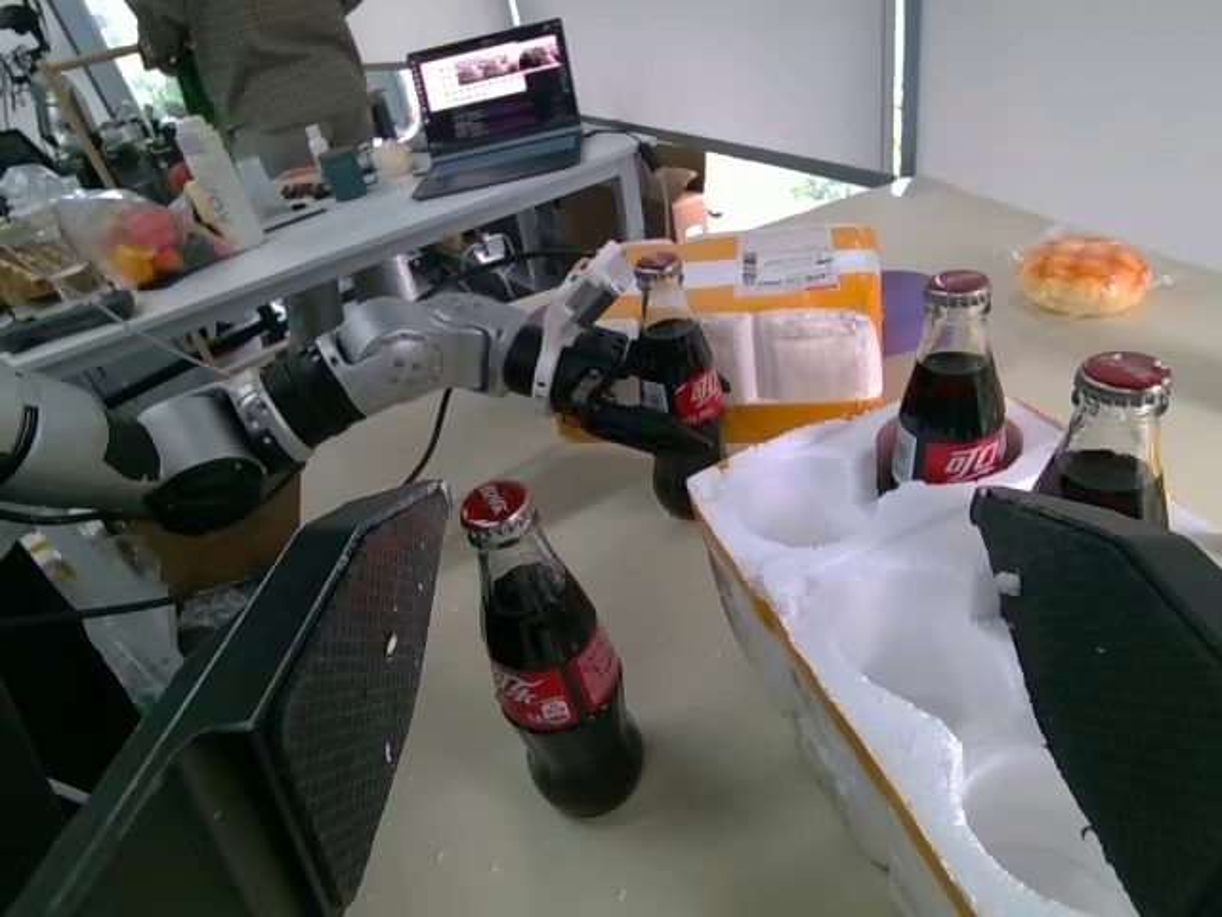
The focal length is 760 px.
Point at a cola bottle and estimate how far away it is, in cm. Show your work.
Position in the image: (558, 677)
Edges: (493, 670), (600, 624)
Size in the image = sqrt((600 - 493)^2 + (670 - 624)^2) = 116 px
Actual size: about 4.7 cm
Distance = focal length * actual size / size in the image = 760 * 4.7 / 116 = 30.8 cm
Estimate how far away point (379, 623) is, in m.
0.076
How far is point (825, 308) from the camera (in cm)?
51.1
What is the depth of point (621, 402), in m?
0.476
